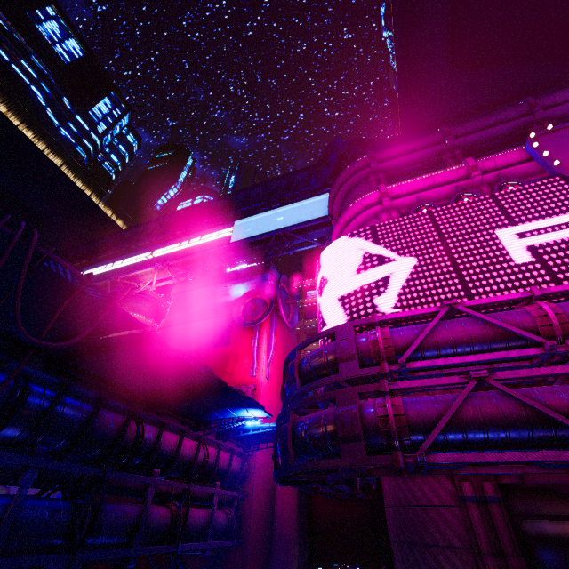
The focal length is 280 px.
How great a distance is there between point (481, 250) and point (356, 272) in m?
5.35

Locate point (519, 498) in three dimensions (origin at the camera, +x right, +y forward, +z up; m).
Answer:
(7.36, 8.91, -6.69)

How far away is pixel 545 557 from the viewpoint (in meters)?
8.04

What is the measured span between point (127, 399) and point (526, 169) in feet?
76.0

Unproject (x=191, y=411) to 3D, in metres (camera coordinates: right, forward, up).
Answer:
(-4.39, 13.45, -5.99)

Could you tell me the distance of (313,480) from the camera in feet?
37.7

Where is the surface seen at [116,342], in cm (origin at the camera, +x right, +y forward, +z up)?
(-493, 837, -171)

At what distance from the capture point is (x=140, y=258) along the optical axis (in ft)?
126

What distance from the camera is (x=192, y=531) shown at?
13656 mm

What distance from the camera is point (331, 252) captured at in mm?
16484

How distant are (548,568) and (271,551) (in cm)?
1486

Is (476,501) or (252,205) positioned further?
(252,205)

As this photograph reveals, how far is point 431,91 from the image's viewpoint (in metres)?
45.0

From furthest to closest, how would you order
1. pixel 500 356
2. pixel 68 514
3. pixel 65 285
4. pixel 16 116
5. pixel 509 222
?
pixel 16 116, pixel 509 222, pixel 68 514, pixel 500 356, pixel 65 285

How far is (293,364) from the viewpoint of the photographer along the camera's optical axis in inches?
479

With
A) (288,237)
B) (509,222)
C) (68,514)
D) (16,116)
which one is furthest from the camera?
(16,116)

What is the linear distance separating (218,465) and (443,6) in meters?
57.1

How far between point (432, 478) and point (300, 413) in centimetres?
655

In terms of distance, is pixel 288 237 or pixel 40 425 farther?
pixel 288 237

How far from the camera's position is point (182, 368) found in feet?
31.6

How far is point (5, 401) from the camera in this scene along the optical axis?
8125mm

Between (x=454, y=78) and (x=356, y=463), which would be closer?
(x=356, y=463)

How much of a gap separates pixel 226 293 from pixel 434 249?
22.5 meters
